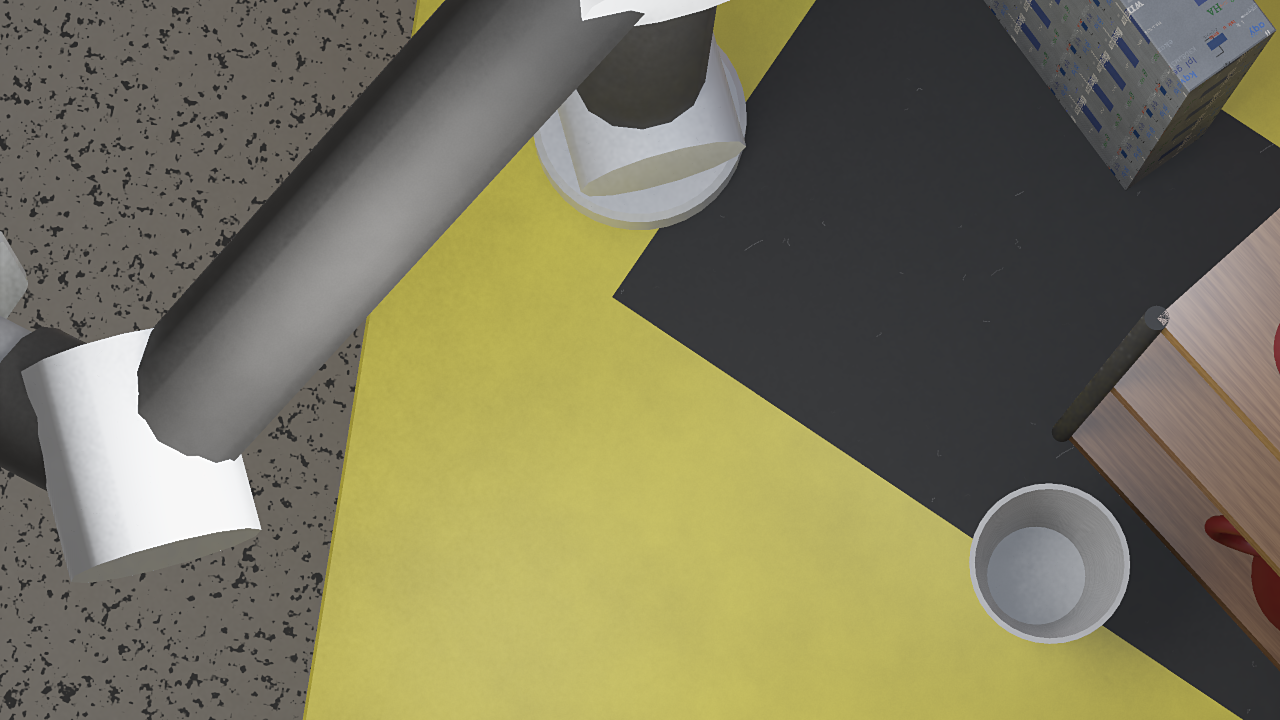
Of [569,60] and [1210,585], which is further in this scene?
[1210,585]

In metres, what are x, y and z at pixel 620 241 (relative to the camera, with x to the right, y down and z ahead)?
(-0.011, -0.068, 2.305)

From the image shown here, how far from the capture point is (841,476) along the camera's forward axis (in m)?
2.286

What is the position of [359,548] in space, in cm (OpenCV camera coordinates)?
(-15.9, 10.7, 228.1)

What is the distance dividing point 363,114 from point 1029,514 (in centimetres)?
58.4

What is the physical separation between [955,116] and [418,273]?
32.1 cm

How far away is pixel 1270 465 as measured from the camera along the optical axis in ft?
6.753

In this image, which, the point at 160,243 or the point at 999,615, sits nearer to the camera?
the point at 999,615

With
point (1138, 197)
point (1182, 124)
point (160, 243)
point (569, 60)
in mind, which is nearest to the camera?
point (569, 60)

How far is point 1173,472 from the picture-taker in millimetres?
2268

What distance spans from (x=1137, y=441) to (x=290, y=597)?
0.970m

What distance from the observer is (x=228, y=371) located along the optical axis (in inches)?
73.09

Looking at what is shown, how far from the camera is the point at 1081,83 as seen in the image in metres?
2.235

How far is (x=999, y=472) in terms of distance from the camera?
7.498 feet

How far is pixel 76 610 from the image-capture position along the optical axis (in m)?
3.061

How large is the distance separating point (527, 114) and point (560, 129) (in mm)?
474

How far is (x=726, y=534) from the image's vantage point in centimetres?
228.1
